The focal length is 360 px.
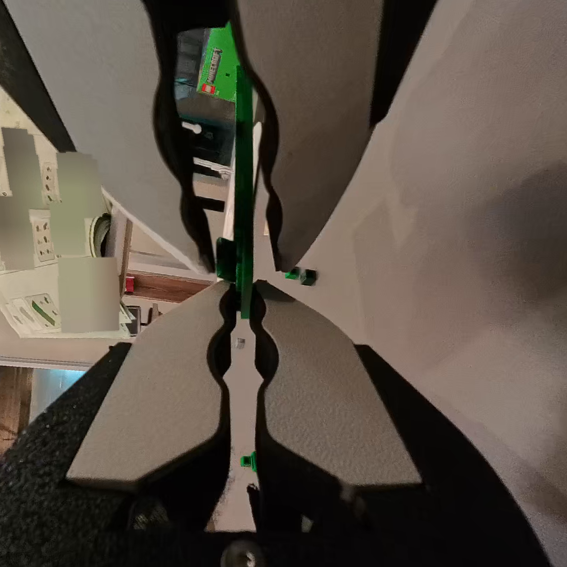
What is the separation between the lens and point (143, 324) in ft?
10.273

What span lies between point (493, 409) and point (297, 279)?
0.186 meters

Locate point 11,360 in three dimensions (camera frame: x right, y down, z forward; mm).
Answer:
(-2745, 779, 3268)

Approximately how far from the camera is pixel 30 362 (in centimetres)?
333.9

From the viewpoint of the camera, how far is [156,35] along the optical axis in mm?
72

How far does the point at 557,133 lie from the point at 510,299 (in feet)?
0.169

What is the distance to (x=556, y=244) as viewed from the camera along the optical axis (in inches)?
4.73

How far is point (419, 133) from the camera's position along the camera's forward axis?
0.614ft

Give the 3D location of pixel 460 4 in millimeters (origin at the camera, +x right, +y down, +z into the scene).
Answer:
(73, -118, 177)

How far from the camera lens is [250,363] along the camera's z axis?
381mm

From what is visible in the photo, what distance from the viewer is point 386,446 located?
71mm

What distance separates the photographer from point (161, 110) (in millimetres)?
83

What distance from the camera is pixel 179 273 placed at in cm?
377.0

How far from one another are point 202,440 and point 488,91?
162 mm

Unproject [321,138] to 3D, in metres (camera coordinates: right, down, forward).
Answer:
(0.008, -0.033, 0.090)

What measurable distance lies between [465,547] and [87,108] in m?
0.108

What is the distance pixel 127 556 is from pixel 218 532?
0.51 inches
